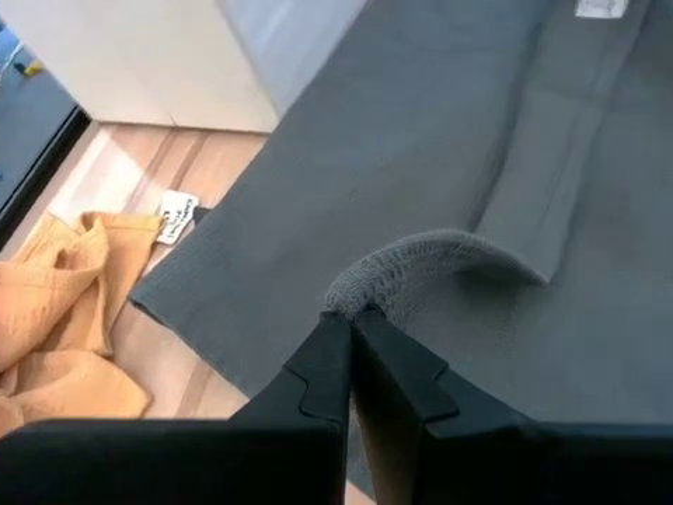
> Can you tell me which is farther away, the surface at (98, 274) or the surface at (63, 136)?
surface at (63, 136)
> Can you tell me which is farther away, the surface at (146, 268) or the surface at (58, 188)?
surface at (58, 188)
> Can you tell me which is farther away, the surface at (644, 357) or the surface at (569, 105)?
surface at (569, 105)
